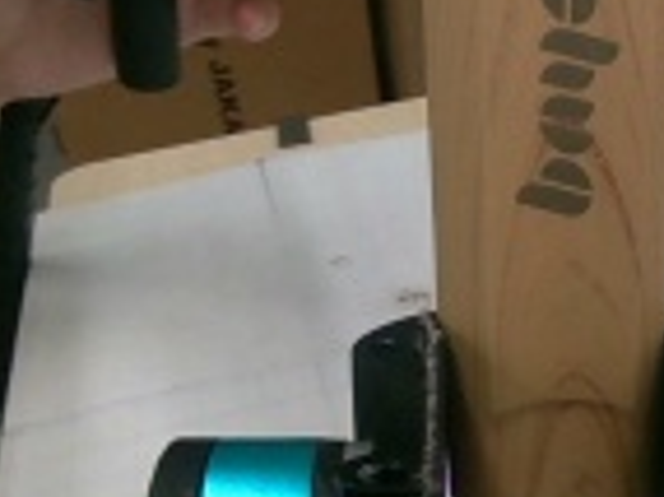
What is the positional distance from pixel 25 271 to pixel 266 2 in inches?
8.09

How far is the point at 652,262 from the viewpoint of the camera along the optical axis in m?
0.09

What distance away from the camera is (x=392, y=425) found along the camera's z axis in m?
0.09

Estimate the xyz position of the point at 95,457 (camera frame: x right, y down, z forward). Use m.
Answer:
(-0.085, 0.077, 0.374)

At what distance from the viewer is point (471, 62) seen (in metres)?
0.09

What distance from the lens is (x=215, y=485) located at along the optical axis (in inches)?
3.17

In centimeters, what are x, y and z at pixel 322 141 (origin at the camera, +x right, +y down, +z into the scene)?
(-0.3, -6.5, 64.4)

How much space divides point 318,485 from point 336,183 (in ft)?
1.55

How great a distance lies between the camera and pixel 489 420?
0.322 ft

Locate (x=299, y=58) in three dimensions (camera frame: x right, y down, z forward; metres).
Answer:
(-0.054, -0.358, 2.001)

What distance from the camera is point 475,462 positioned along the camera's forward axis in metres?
0.10

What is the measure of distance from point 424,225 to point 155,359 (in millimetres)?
147

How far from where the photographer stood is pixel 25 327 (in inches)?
18.40

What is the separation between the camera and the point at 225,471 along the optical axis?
0.267 feet

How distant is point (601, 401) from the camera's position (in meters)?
0.10

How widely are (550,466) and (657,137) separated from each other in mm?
33
